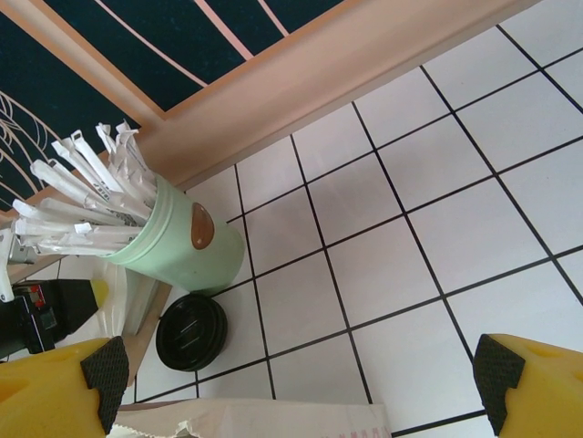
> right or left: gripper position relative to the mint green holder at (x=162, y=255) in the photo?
right
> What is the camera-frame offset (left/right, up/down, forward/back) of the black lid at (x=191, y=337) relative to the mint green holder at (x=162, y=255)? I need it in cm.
right: 1.2 cm; down: 10.7 cm; forward: 6.5 cm
